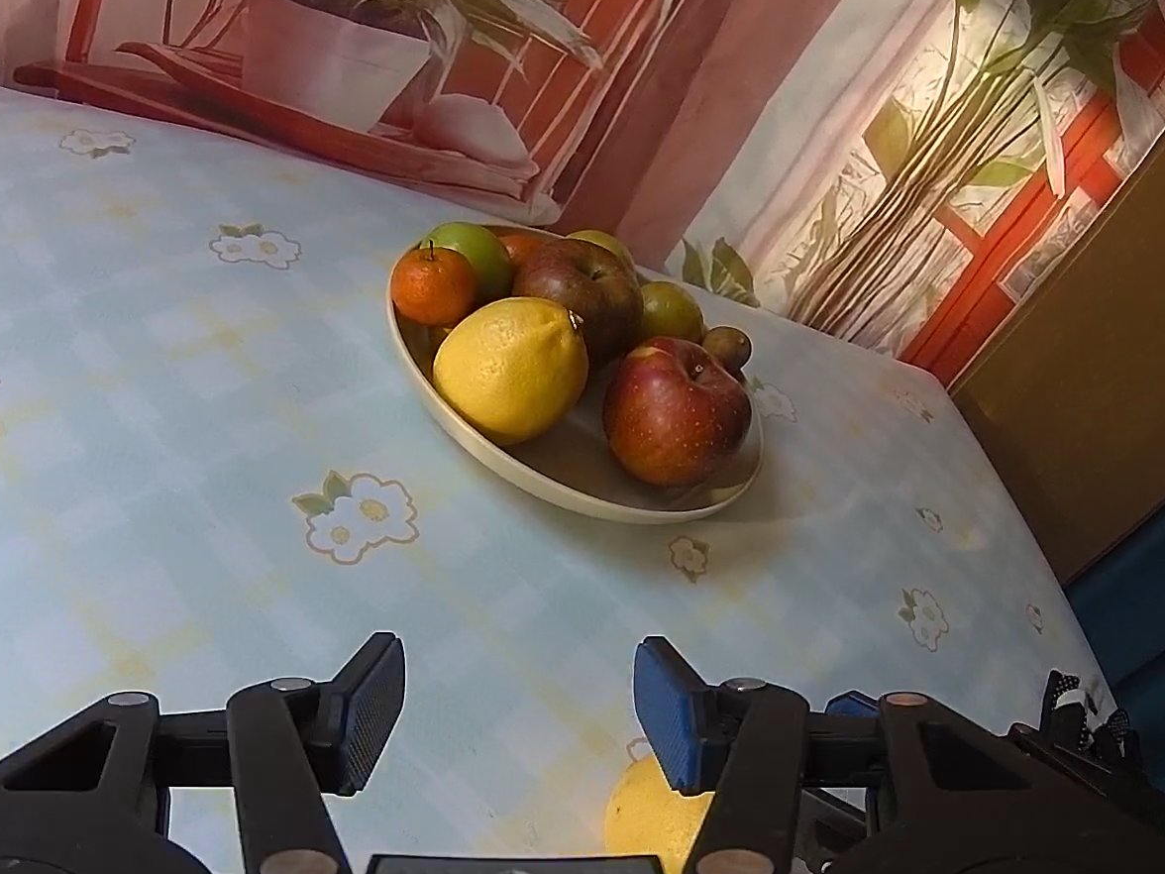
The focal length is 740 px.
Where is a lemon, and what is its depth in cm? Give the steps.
Location: (511, 366)
Opposite edges: (464, 417), (568, 312)
Size in the image = √((568 - 464)² + (417 - 312)²) = 148 px
Real size ≈ 5.5 cm
Depth = focal length × real size / size in the image = 740 × 5.5 / 148 = 27.5 cm
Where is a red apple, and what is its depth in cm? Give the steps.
Location: (677, 415)
Opposite edges: (620, 364), (722, 466)
Size in the image = √((722 - 620)² + (466 - 364)²) = 144 px
Real size ≈ 6.0 cm
Depth = focal length × real size / size in the image = 740 × 6.0 / 144 = 30.8 cm
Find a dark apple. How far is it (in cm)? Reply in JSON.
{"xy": [582, 276], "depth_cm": 31.2}
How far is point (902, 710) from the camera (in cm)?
8.9
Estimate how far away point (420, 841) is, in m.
0.20
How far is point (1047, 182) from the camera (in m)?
0.54
